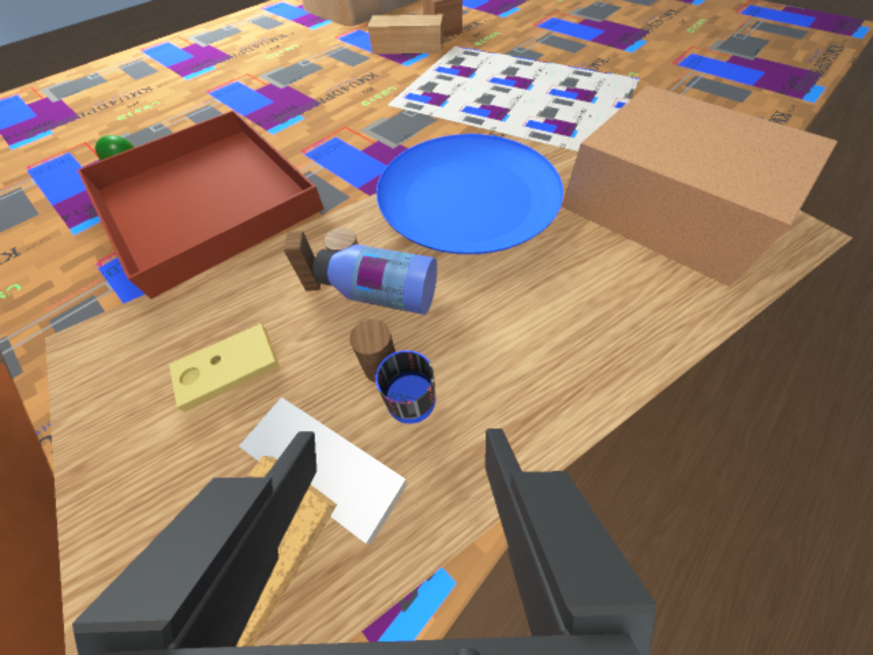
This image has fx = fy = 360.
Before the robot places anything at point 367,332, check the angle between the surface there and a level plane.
Around 0°.
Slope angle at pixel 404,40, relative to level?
Around 90°.
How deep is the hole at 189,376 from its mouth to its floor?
Around 0.4 centimetres.
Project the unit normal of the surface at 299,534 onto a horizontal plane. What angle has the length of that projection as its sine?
Around 12°.
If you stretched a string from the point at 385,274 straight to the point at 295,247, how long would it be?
Around 7.6 centimetres.
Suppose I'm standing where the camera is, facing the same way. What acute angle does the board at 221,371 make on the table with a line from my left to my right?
Around 30°.
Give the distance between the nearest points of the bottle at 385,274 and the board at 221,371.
Around 5.7 centimetres.
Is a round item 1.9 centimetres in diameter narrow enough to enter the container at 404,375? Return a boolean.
True
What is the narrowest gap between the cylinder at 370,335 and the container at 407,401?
Around 0.4 centimetres.
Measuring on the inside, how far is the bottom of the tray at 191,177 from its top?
Around 2.6 centimetres.
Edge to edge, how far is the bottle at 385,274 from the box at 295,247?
Around 0.6 centimetres.
